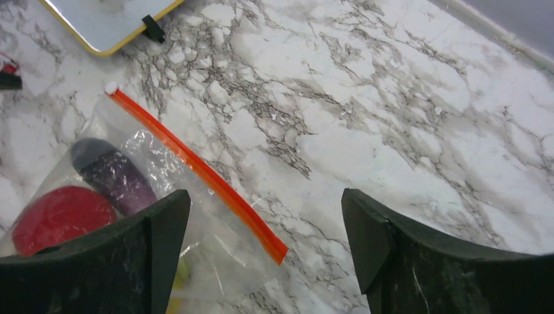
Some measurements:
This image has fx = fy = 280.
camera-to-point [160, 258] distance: 11.0 cm
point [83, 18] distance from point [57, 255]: 40.3 cm
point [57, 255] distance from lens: 6.6 cm
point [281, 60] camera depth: 38.9 cm
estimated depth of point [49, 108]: 37.6 cm
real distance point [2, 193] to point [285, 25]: 42.0 cm
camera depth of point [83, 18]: 35.6 cm
